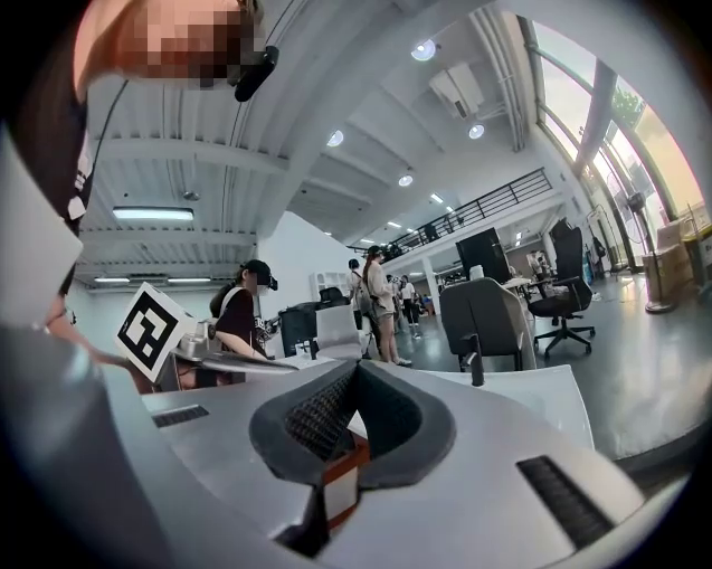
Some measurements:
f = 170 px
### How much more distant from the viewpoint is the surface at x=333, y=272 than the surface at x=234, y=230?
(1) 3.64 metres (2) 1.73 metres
2

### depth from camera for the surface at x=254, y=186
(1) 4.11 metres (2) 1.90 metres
2

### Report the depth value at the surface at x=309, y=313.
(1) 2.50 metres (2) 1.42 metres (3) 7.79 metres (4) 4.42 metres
1

